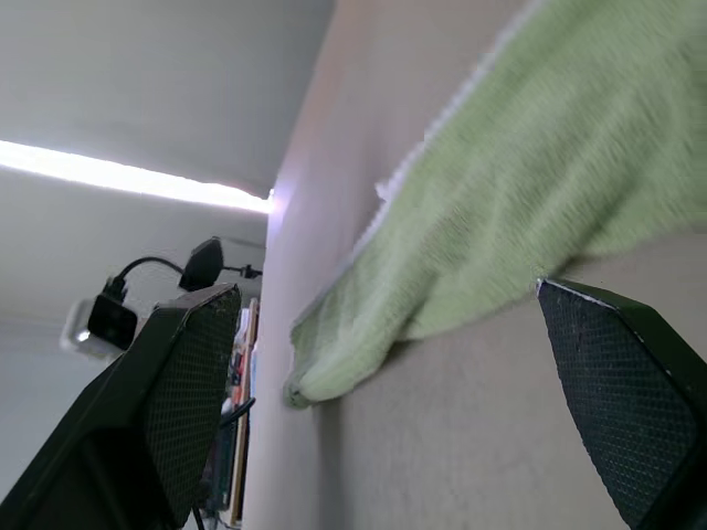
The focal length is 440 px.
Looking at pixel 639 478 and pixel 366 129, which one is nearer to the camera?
pixel 639 478

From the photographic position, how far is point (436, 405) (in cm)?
22.1

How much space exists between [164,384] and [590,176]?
0.472 feet

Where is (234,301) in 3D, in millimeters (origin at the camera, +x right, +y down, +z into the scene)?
(-26, 9, 99)

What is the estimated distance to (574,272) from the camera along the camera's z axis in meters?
0.149

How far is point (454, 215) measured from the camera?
0.219 m

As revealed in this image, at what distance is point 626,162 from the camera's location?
134 mm

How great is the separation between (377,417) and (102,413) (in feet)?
0.789

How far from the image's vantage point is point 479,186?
20.2cm

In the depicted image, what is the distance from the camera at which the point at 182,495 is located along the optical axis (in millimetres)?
69

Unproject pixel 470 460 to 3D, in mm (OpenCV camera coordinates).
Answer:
(53, 87, 192)

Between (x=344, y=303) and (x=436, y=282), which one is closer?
(x=436, y=282)

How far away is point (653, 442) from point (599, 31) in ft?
0.470

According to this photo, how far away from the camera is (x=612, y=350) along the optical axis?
0.242 feet

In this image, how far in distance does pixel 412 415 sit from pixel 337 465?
0.123m

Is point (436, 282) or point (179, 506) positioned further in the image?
point (436, 282)

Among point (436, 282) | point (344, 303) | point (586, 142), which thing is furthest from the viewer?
point (344, 303)

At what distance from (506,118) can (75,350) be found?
0.337 metres

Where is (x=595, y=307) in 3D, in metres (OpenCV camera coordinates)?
(0.045, 0.008, 0.078)

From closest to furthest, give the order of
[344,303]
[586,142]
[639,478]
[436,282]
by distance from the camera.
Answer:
[639,478] → [586,142] → [436,282] → [344,303]

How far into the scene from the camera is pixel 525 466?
0.162 metres

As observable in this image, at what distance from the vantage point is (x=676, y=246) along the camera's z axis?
120 mm

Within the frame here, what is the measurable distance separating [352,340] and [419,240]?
9.9 cm
